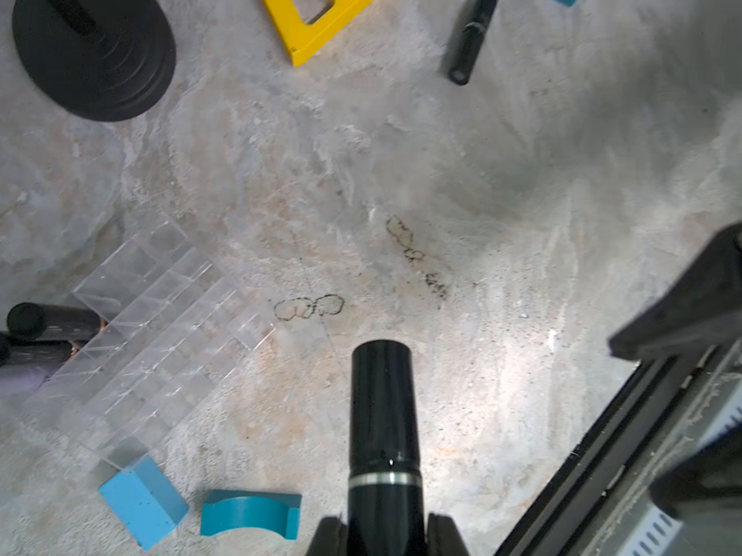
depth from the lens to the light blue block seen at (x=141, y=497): 0.275 m
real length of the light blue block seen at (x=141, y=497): 0.056 m
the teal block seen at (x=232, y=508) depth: 0.297 m
